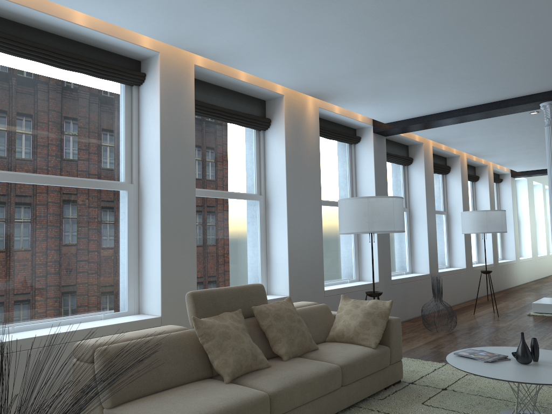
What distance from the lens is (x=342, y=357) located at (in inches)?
145

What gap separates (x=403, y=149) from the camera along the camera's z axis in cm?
858

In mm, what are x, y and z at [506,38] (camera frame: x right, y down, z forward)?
(1990, -1459, 4128)

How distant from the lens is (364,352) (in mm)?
3864

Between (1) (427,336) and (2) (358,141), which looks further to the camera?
(2) (358,141)

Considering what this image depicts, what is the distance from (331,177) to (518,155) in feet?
17.7

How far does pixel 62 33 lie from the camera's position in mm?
3836

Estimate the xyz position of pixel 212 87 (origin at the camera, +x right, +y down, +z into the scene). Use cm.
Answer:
(-68, -128, 511)

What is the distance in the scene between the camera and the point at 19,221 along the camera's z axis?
11.8 feet

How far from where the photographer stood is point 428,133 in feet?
25.6

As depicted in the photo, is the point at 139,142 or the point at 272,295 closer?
the point at 139,142

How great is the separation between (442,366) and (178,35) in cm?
396

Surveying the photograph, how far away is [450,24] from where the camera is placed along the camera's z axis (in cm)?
384

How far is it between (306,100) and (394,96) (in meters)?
1.06

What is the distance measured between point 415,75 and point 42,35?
11.6 ft

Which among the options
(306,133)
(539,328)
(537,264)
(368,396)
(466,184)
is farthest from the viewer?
(537,264)

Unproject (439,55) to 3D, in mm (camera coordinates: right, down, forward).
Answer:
(1532, -1420, 4491)

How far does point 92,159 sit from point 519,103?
496 centimetres

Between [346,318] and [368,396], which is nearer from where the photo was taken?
[368,396]

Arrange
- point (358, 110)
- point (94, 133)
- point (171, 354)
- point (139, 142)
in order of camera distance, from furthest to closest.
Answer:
point (358, 110) > point (139, 142) > point (94, 133) > point (171, 354)

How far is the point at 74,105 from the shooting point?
13.2ft

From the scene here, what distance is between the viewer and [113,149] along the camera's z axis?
427cm

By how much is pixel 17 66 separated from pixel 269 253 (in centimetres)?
318
